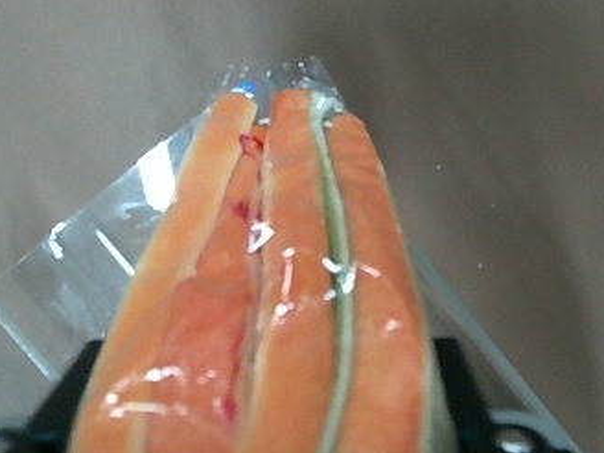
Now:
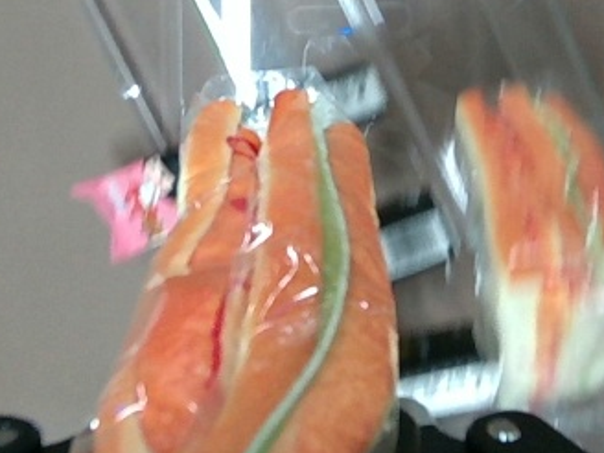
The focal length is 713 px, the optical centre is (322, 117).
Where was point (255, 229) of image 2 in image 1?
moved
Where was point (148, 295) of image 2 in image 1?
moved
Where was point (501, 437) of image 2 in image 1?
on the gripper
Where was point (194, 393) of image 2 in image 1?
moved
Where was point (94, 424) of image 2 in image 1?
on the gripper
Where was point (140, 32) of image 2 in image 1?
out of view
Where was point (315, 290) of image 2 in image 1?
moved
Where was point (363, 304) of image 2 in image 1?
moved
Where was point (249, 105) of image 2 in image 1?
moved
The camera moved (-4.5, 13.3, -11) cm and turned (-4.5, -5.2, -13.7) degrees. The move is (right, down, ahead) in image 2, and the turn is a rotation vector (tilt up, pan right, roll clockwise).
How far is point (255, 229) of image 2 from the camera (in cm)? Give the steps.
Same point in image 1: it moved, so can't triangulate
Depth by eye: about 12.4 cm
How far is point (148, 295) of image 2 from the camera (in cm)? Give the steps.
Same point in image 1: it moved, so can't triangulate
Depth by eye: about 11.7 cm
